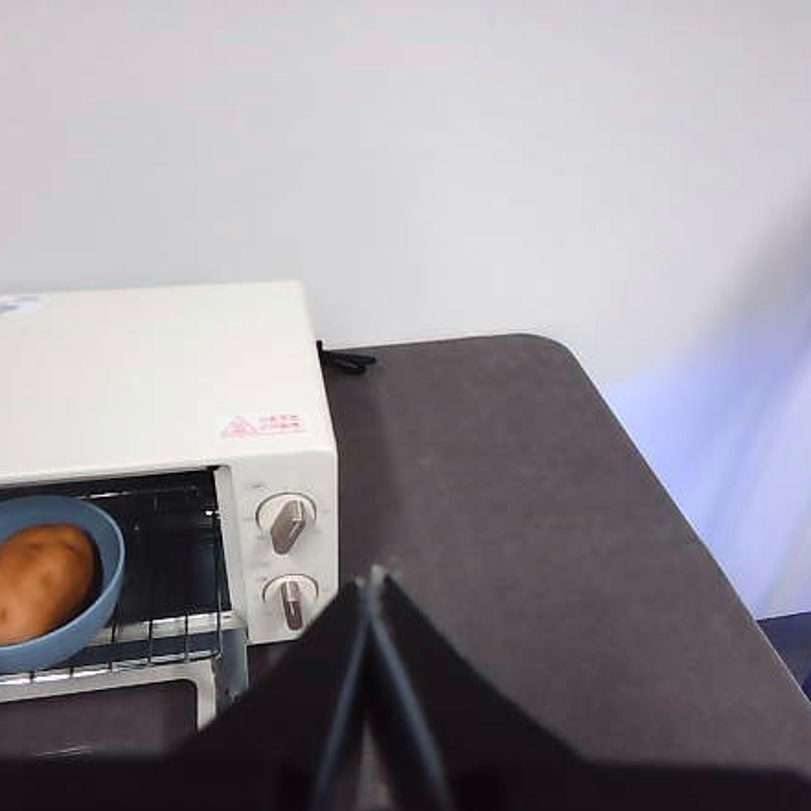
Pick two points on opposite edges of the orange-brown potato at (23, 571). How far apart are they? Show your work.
Actual span: about 6.6 cm
Edge pixels: (14, 535), (39, 635)
Span in pixels = sqrt((39 - 14)^2 + (635 - 535)^2) = 103 px
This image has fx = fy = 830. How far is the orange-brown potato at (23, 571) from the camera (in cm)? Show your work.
Distance = focal length * actual span / span in pixels = 830 * 6.6 / 103 = 53.2 cm
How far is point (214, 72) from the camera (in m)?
0.721
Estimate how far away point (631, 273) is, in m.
0.954
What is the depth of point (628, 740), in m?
0.579
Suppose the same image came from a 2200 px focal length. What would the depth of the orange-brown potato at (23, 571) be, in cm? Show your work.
Distance = focal length * actual span / span in pixels = 2200 * 6.6 / 103 = 141.0 cm
